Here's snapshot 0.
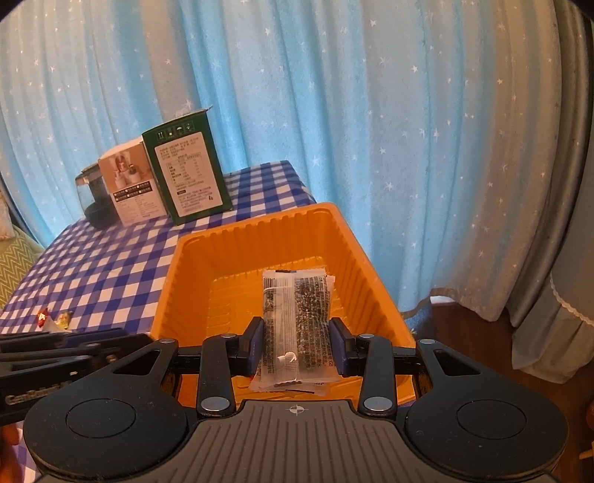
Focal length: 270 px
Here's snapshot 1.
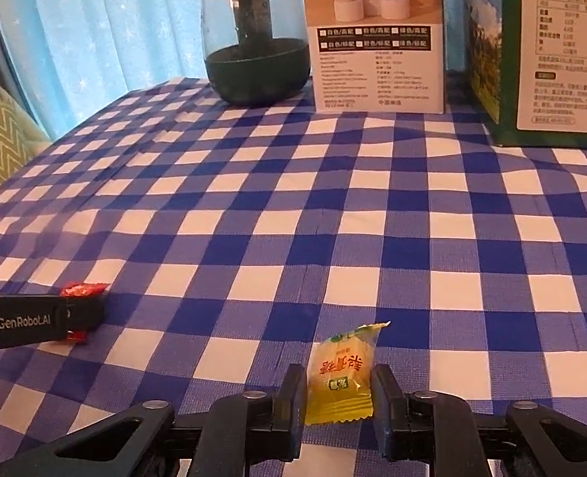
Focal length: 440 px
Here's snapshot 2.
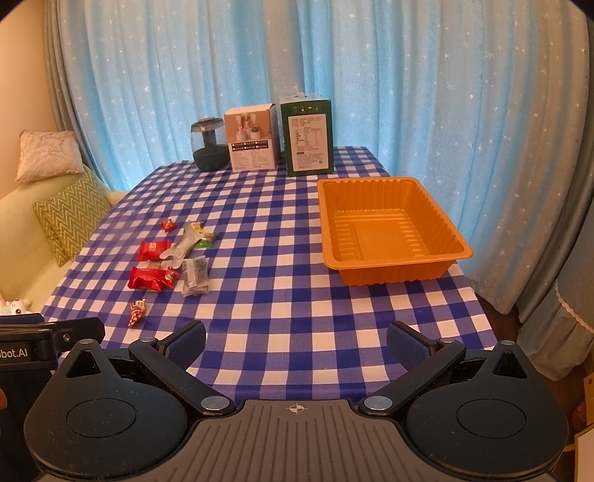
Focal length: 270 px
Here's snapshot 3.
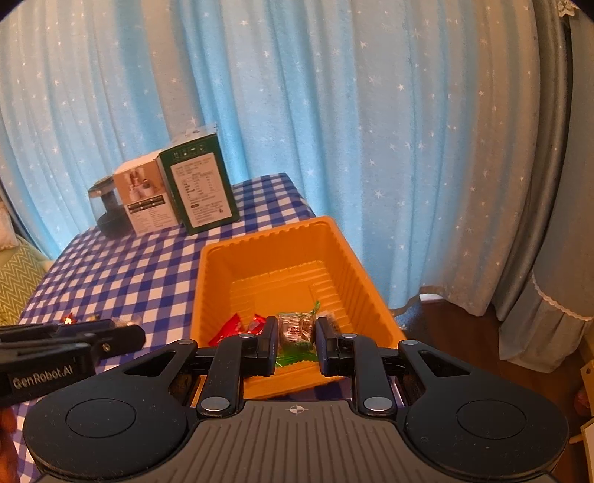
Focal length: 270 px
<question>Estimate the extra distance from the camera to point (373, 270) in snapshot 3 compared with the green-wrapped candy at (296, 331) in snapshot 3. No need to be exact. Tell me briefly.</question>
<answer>96 centimeters more distance.</answer>
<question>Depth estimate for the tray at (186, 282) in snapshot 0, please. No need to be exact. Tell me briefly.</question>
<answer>About 31 centimeters from the camera.</answer>
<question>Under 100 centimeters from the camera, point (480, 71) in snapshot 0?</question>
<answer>yes</answer>
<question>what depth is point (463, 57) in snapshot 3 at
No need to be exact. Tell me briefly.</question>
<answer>Depth: 58 centimeters.</answer>
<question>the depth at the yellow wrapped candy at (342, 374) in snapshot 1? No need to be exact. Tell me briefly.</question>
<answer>About 14 centimeters.</answer>
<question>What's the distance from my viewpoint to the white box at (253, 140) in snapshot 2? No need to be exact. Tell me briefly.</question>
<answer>About 75 centimeters.</answer>
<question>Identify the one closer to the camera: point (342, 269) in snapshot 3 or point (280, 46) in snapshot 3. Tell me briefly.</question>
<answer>Point (342, 269) in snapshot 3, it seems.</answer>
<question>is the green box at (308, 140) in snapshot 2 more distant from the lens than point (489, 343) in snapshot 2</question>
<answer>yes</answer>
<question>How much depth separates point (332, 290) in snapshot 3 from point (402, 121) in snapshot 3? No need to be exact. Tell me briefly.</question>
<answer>Looks like 31 centimeters.</answer>
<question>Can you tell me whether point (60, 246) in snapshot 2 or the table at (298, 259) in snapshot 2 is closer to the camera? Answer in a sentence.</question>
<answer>The closer one is the table at (298, 259) in snapshot 2.</answer>
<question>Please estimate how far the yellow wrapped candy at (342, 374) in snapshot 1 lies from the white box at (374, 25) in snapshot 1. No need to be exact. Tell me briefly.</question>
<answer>Best guess: 36 centimeters.</answer>
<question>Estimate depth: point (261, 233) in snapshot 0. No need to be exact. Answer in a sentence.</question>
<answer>I'd say 36 centimeters.</answer>
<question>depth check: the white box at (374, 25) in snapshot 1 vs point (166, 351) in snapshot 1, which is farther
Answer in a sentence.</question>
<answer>That's the white box at (374, 25) in snapshot 1.</answer>
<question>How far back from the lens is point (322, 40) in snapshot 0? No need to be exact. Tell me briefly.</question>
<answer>Maybe 57 centimeters.</answer>
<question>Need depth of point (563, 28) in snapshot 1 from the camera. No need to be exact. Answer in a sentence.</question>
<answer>It's roughly 28 centimeters from the lens.</answer>
